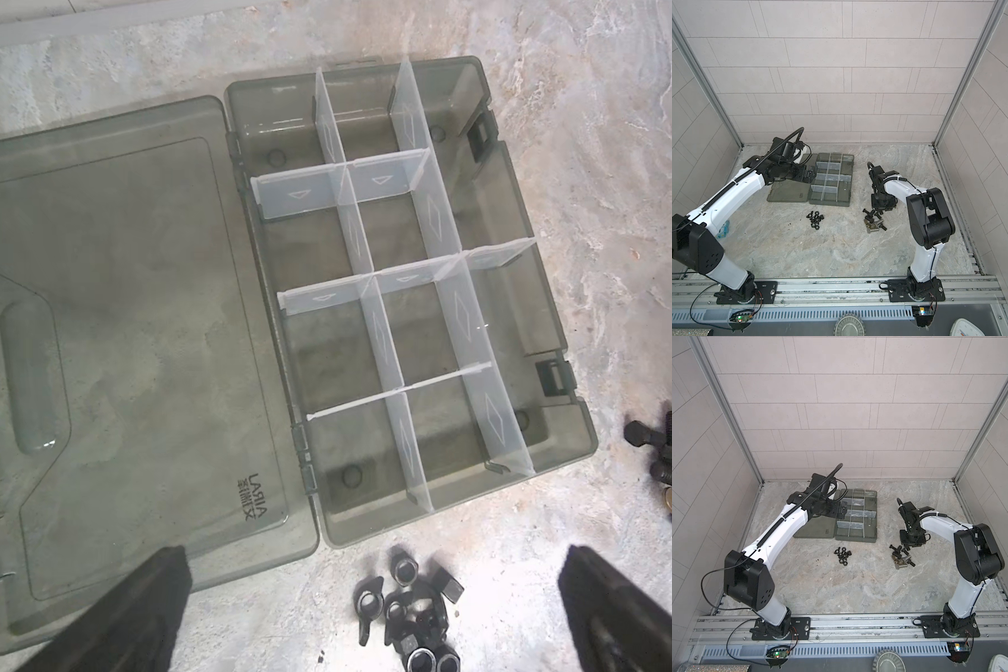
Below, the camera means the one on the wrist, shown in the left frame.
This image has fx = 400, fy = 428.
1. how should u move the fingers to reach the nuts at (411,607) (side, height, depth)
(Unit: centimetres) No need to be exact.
Right: 3 cm, down: 20 cm, forward: 11 cm
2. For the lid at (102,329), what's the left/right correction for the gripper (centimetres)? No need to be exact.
Left: 19 cm
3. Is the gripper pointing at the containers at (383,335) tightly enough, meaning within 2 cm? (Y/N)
N
